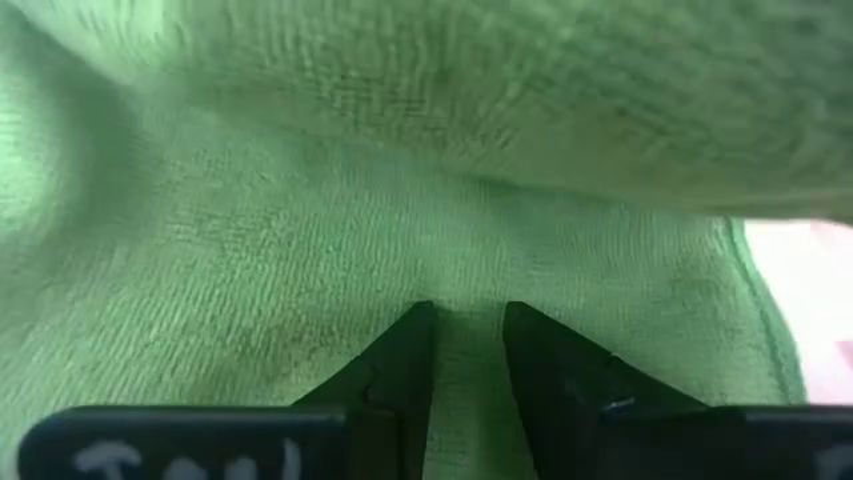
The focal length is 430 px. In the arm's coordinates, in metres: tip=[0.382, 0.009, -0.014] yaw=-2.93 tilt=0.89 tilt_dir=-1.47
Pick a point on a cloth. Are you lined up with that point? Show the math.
Cloth: at (291, 166)
Going straight down, the gripper lands at: (470, 316)
Gap right in the image: about -0.049 m
Gap up in the image: about 0.041 m
Image right, in the arm's axes = (cos(yaw), sin(yaw)) = (cos(-2.93), sin(-2.93)) = (-0.978, -0.210)
Image up, in the arm's axes = (-sin(yaw), cos(yaw)) = (0.210, -0.978)
Move = gap right * image right + gap up * image up = -0.049 * (-0.978, -0.210) + 0.041 * (0.210, -0.978) = (0.057, -0.030) m
Goal = tip + move = (0.382, 0.009) + (0.057, -0.030) = (0.439, -0.021) m
Length of the move = sqrt(0.057^2 + (-0.030)^2) = 0.064 m
Lined up (within 0.02 m)? 0.064 >= 0.02, so no
